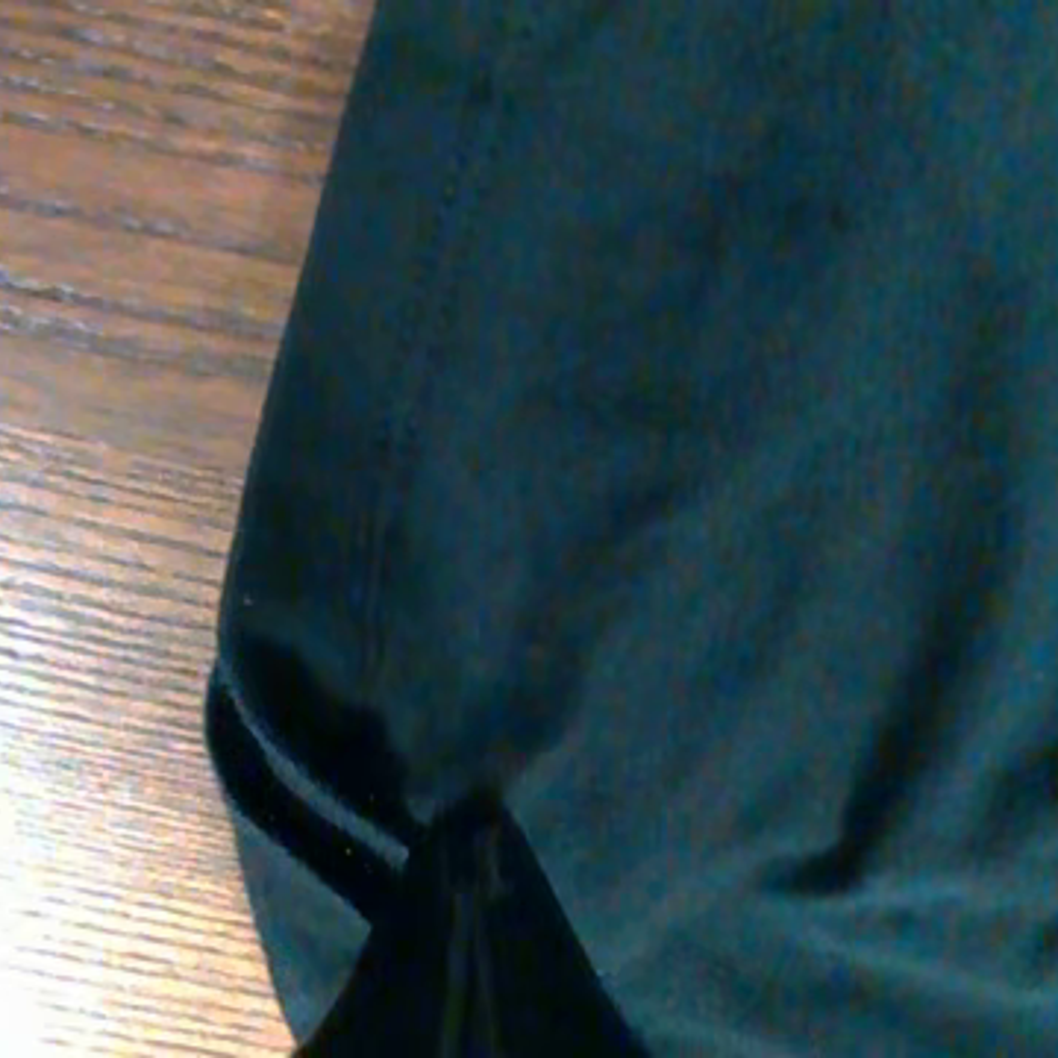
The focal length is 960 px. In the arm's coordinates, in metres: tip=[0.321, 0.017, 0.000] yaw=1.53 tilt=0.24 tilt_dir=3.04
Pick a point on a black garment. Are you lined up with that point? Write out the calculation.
Black garment: pixel (827, 524)
Spot straight below the gripper: (471, 826)
Gap right in the image ≈ 0.036 m
Gap up in the image ≈ 0.033 m
Image right, in the arm's axes = (cos(yaw), sin(yaw)) = (cos(1.53), sin(1.53)) = (0.041, 0.999)
Image up, in the arm's axes = (-sin(yaw), cos(yaw)) = (-0.999, 0.041)
Move = gap right · image right + gap up · image up = 0.036 · (0.041, 0.999) + 0.033 · (-0.999, 0.041) = (-0.031, 0.037) m
New position = tip + move = (0.321, 0.017) + (-0.031, 0.037) = (0.290, 0.054) m
Distance to move = √((-0.031)² + 0.037²) = 0.048 m
Lined up (within 0.02 m)? 0.048 ≥ 0.02, so no
